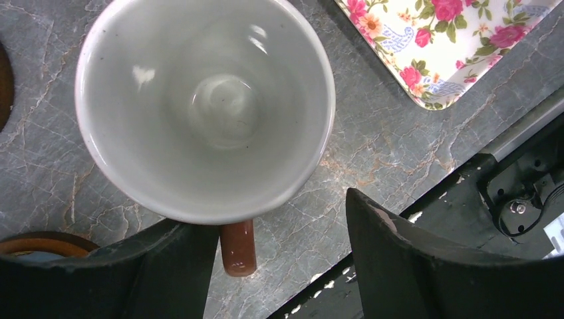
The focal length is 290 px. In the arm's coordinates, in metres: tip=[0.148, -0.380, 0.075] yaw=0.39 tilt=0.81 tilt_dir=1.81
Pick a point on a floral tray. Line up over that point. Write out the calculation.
Floral tray: pixel (439, 40)
Where the gripper would land: (270, 178)
Error right in the image ≈ 0.130 m
Error up in the image ≈ 0.102 m
Image right, in the arm's axes = (cos(yaw), sin(yaw)) = (cos(0.39), sin(0.39)) = (0.925, 0.380)
Image up, in the arm's axes = (-sin(yaw), cos(yaw)) = (-0.380, 0.925)
Move = error right × image right + error up × image up = 0.130 × (0.925, 0.380) + 0.102 × (-0.380, 0.925) = (0.081, 0.144) m
Target = tip + move = (0.148, -0.380) + (0.081, 0.144) = (0.229, -0.236) m
Distance to move = √(0.081² + 0.144²) = 0.165 m
Lined up before the move (within 0.02 m)? 0.165 ≥ 0.02, so no
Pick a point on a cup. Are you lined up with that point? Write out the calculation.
Cup: pixel (163, 64)
Where the gripper would land: (270, 178)
Error right in the image ≈ -0.047 m
Error up in the image ≈ 0.056 m
Image right, in the arm's axes = (cos(yaw), sin(yaw)) = (cos(0.39), sin(0.39)) = (0.925, 0.380)
Image up, in the arm's axes = (-sin(yaw), cos(yaw)) = (-0.380, 0.925)
Move = error right × image right + error up × image up = -0.047 × (0.925, 0.380) + 0.056 × (-0.380, 0.925) = (-0.065, 0.034) m
Target = tip + move = (0.148, -0.380) + (-0.065, 0.034) = (0.083, -0.346) m
Distance to move = √((-0.065)² + 0.034²) = 0.073 m
Lined up (within 0.02 m)? 0.073 ≥ 0.02, so no
